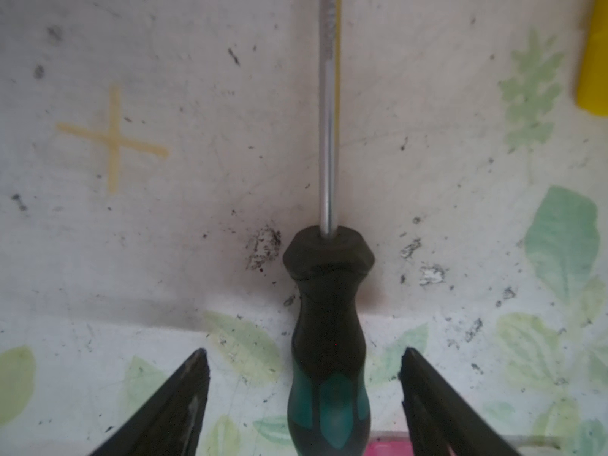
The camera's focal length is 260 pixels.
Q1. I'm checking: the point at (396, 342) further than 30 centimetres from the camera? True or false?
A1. False

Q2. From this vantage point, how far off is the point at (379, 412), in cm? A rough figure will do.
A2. 13 centimetres

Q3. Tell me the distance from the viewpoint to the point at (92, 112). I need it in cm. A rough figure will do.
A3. 8 centimetres

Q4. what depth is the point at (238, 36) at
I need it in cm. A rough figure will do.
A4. 7 centimetres

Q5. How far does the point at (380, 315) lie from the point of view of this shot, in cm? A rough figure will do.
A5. 11 centimetres

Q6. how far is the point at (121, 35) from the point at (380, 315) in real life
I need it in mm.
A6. 128 millimetres

